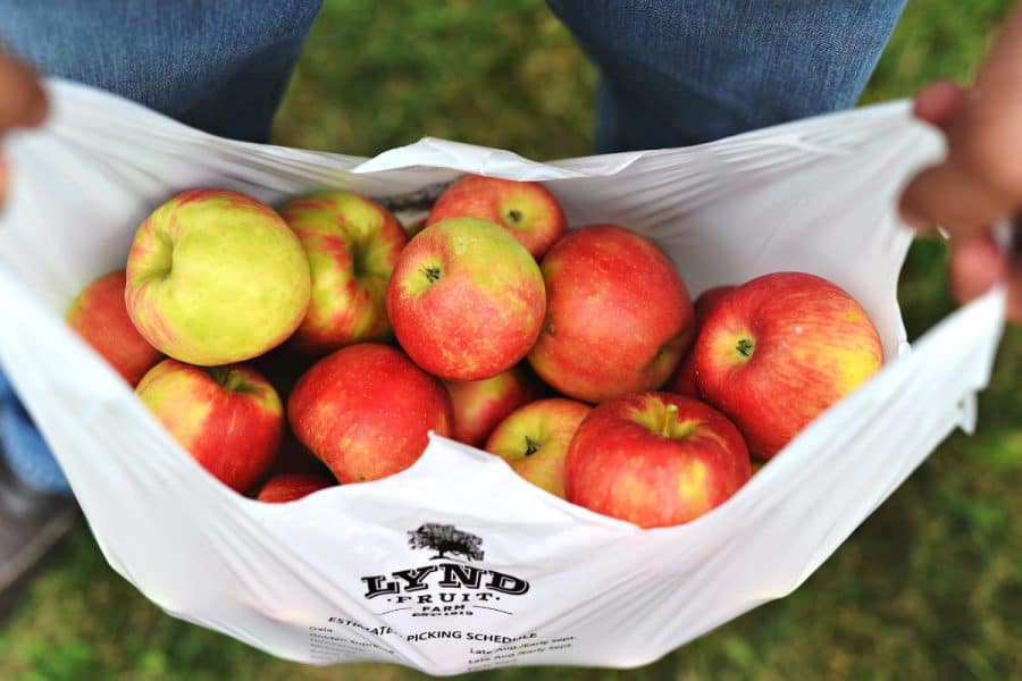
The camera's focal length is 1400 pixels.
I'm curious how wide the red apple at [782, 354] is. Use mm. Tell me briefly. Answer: Something like 74mm.
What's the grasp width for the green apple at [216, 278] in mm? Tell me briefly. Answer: I'd say 75mm.
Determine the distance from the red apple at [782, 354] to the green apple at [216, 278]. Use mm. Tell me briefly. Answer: Best guess: 235mm.
